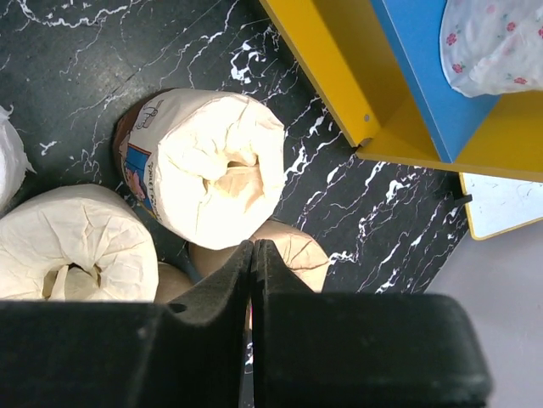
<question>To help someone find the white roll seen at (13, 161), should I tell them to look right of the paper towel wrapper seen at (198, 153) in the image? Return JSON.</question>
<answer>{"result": "no"}</answer>
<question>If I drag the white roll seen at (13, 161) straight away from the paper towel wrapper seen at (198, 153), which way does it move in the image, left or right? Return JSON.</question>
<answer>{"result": "left"}</answer>
